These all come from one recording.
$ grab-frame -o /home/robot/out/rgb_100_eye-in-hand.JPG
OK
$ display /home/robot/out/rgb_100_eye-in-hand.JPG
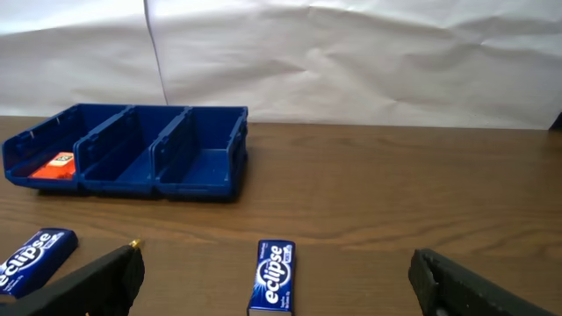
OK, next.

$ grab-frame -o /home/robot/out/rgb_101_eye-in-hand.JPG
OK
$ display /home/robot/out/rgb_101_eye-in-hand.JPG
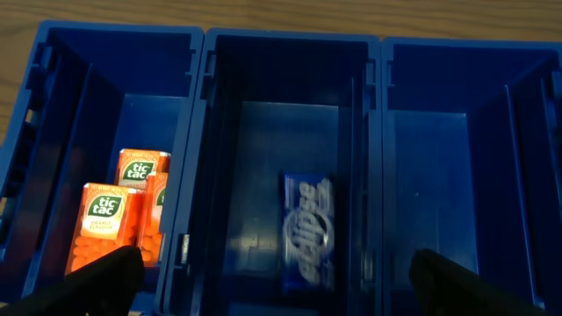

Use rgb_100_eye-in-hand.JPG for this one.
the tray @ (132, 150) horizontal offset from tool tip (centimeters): left 25
